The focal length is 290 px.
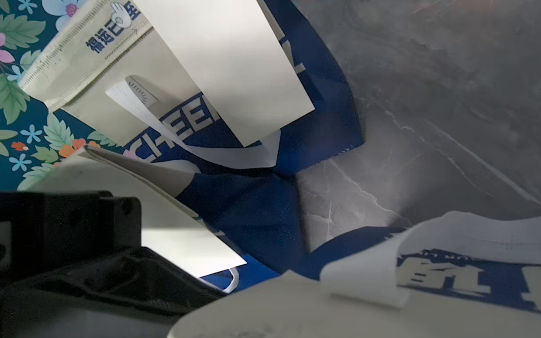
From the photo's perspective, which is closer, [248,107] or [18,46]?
[248,107]

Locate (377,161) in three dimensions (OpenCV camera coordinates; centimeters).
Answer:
(12.7, -0.8, 34.2)

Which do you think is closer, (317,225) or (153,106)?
(153,106)

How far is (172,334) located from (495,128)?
331 millimetres

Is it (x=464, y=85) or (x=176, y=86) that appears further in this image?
(x=464, y=85)

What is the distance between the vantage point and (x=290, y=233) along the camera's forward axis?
335 mm

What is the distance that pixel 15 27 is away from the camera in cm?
53.3

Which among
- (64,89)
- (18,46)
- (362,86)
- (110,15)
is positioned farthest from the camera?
(18,46)

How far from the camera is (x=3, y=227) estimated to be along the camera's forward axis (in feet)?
0.323

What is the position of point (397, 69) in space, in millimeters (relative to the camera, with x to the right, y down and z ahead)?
(160, -116, 368)

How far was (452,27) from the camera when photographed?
0.346m

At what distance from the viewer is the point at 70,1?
1.913 ft

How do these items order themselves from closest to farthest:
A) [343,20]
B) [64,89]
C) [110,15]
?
[110,15]
[64,89]
[343,20]

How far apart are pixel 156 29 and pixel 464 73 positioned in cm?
31.2

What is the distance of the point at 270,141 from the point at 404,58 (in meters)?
0.212

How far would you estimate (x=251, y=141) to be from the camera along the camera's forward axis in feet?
0.844

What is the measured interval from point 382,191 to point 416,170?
0.041 metres

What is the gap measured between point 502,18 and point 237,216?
1.135 ft

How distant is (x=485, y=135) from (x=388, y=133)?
0.313 ft

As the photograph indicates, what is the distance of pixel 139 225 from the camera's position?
15.7 centimetres

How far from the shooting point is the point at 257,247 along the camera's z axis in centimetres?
27.0

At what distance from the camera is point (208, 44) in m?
0.208

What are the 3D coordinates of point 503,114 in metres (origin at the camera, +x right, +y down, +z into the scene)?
(0.232, -0.050, 0.285)
